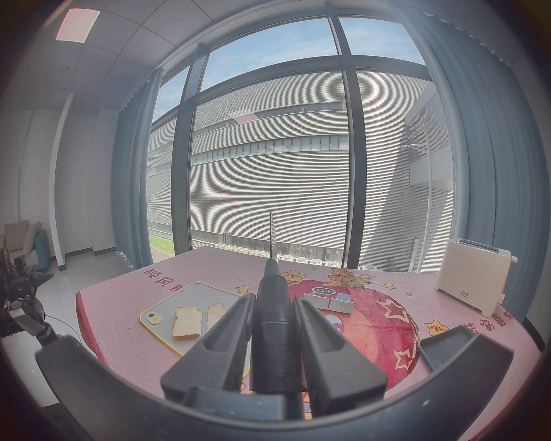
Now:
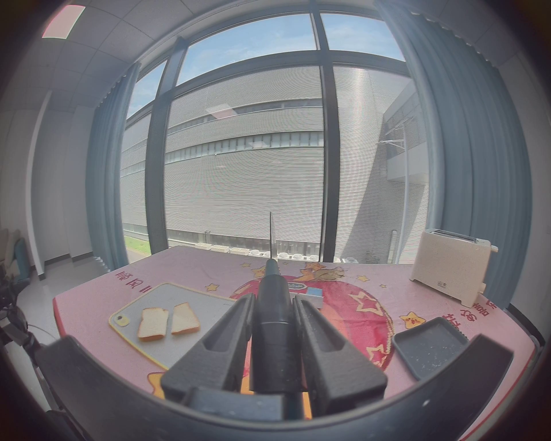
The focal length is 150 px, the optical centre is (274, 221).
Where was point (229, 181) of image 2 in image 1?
[252, 185]
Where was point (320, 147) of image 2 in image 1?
[341, 151]
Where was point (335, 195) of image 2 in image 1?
[361, 200]
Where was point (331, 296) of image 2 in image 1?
[360, 302]
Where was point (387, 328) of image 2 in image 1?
[413, 334]
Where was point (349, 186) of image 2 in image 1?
[370, 191]
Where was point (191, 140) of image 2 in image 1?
[213, 143]
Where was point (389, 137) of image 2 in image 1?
[411, 141]
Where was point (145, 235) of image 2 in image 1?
[169, 234]
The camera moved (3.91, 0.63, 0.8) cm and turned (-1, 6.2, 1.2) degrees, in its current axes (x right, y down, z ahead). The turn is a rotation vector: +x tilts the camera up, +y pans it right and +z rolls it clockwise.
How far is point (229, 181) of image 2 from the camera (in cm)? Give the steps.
In image 1: (252, 185)
Lens distortion: small
Without the rotation = (252, 185) rotated by (1, -6.2, -1.2) degrees = (234, 182)
Shift in x = 234 - 229 = 5 px, too small to triangulate
Estimated depth ≈ 102.3 cm
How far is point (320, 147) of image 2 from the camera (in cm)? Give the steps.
In image 1: (341, 151)
Lens distortion: too large to triangulate
Estimated depth ≈ 84.1 cm
